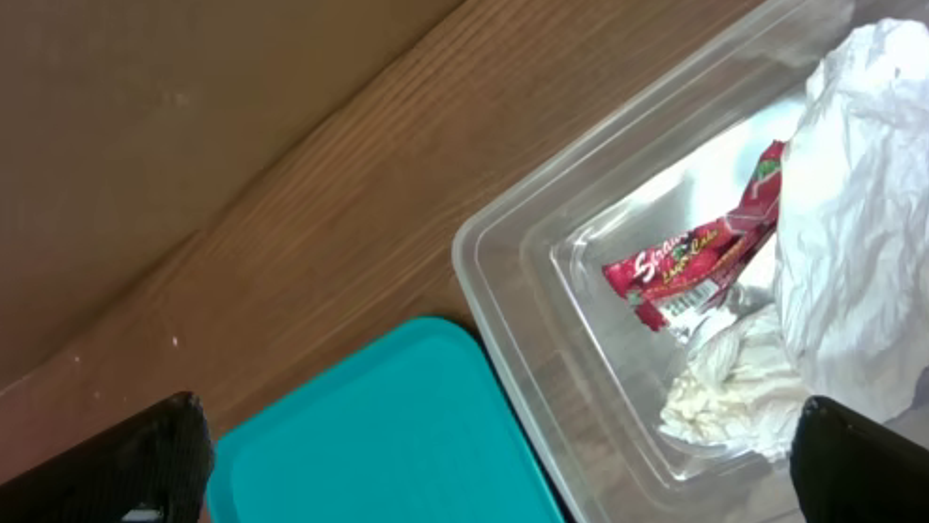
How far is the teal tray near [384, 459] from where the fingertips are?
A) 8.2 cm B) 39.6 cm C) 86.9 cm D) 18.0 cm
B) 39.6 cm
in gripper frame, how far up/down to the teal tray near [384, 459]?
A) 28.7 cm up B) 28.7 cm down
B) 28.7 cm down
